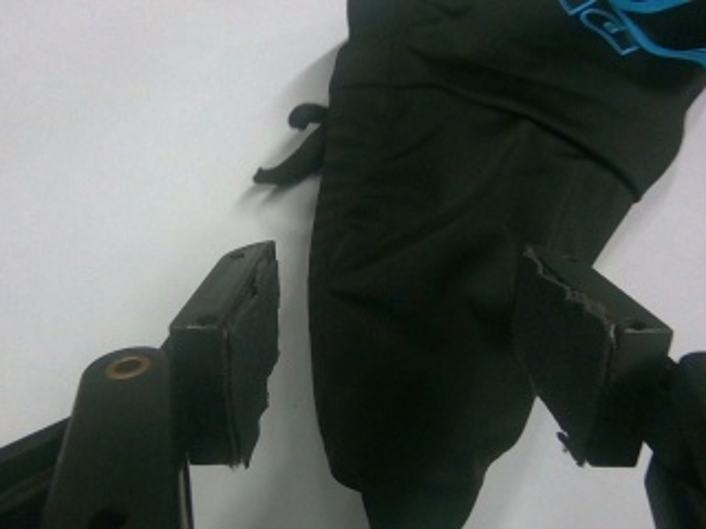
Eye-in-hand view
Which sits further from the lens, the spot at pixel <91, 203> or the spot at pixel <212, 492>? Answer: the spot at pixel <91, 203>
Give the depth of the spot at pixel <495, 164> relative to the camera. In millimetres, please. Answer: ~209 mm
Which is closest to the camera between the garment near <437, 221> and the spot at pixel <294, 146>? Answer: the garment near <437, 221>
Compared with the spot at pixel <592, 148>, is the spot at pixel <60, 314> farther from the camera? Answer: no
